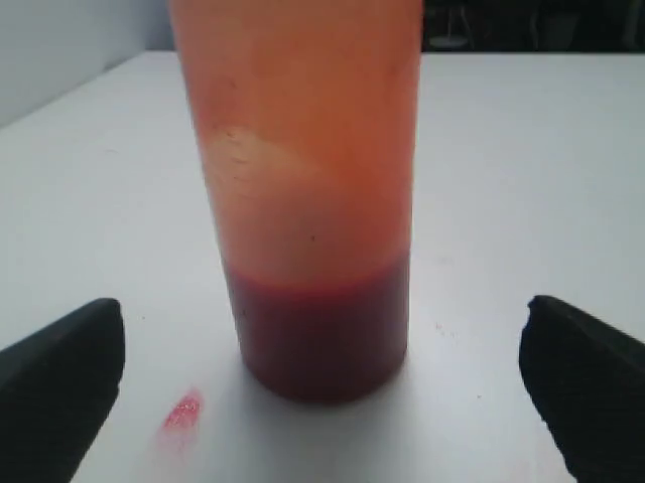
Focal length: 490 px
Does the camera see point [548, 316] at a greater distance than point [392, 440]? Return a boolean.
False
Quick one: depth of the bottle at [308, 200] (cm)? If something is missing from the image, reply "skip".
13.8
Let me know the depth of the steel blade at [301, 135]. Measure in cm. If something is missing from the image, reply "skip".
skip
